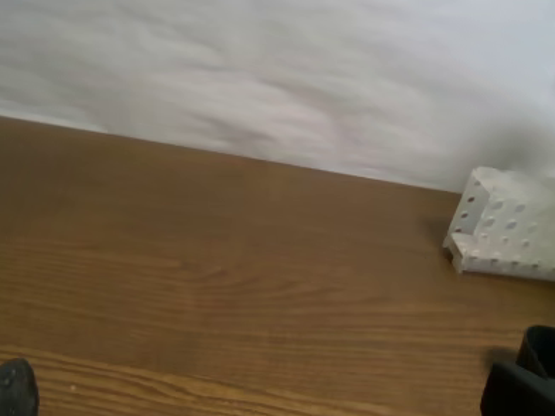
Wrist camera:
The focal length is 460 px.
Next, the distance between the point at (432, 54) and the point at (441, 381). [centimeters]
39.1 centimetres
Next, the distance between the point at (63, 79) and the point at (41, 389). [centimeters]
45.5 centimetres
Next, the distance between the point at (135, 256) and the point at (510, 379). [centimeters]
35.8 centimetres
